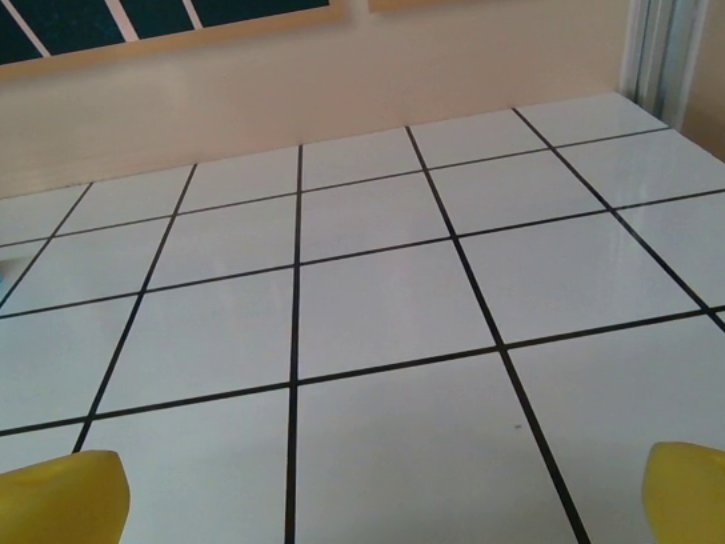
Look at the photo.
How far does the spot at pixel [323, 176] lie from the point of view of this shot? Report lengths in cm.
43.1 centimeters
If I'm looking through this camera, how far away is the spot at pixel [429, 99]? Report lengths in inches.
18.8 inches
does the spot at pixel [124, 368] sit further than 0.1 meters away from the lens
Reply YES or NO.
YES
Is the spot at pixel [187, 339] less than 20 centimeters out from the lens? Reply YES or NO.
NO
